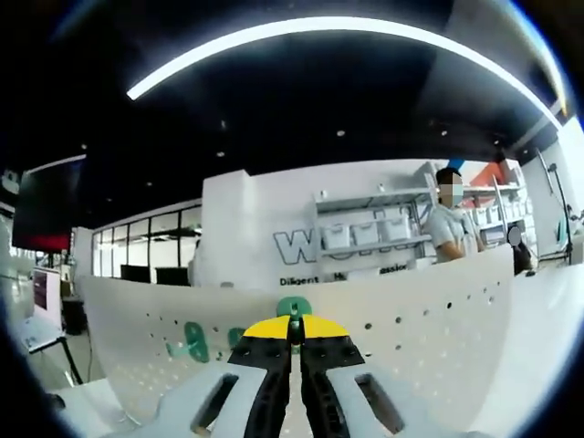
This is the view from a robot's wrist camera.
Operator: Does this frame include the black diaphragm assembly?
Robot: No.
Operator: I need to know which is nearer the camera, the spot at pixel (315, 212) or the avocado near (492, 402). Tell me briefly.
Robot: I'd need a view that shows the avocado, and this one doesn't.
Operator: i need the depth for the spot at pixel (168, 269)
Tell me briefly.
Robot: I'd say 3.15 m.
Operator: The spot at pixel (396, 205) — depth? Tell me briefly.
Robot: About 2.52 m from the camera.
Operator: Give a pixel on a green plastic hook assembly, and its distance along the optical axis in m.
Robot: (294, 308), 0.13 m
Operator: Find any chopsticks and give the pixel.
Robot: The camera can't see the chopsticks from here.
